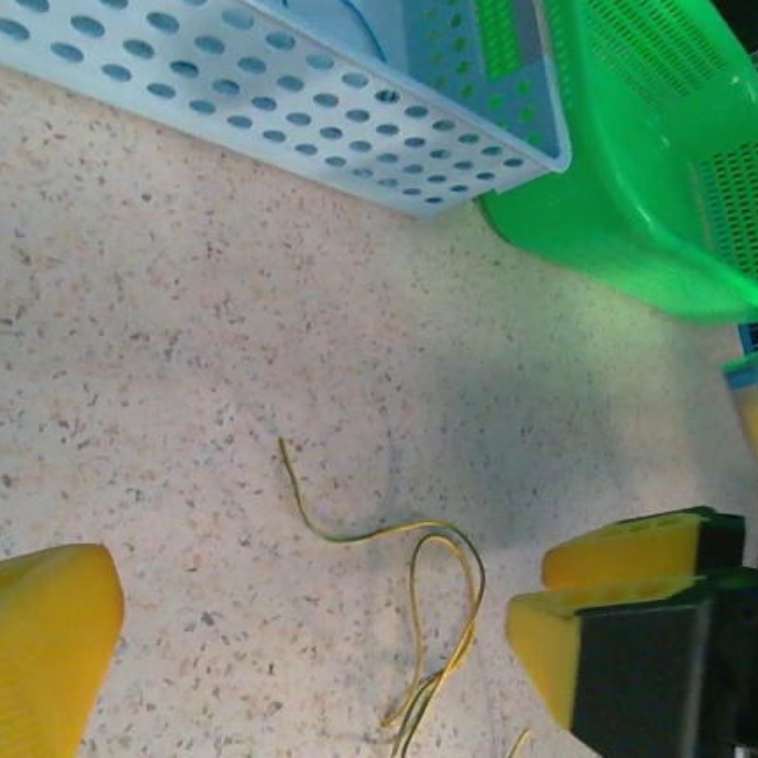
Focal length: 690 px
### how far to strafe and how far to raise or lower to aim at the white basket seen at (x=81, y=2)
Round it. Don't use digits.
left by ten centimetres, then up by seven centimetres

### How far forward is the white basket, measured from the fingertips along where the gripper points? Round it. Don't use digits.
fourteen centimetres

